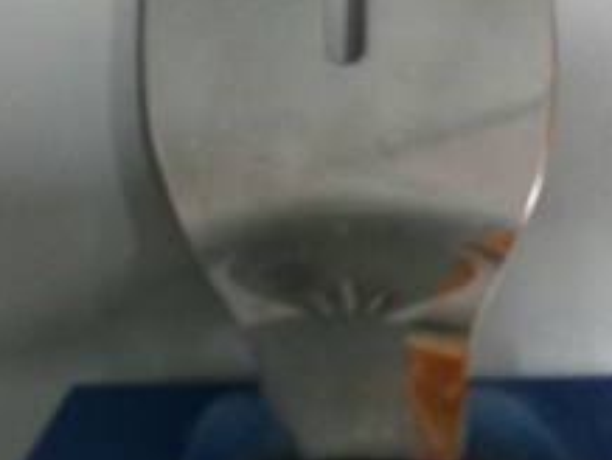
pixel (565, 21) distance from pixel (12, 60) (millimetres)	62
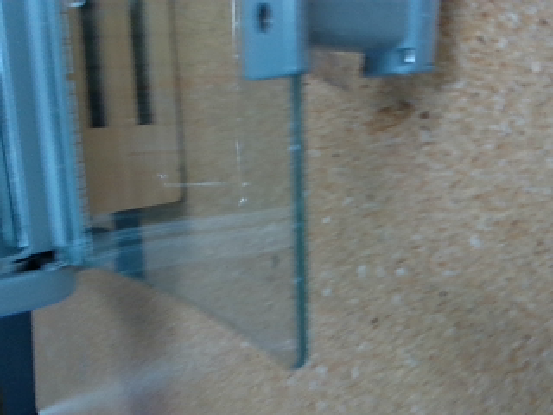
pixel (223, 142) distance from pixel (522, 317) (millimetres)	160
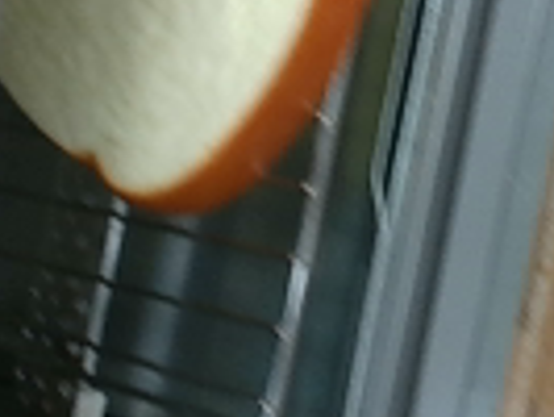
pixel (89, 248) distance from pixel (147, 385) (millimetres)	49
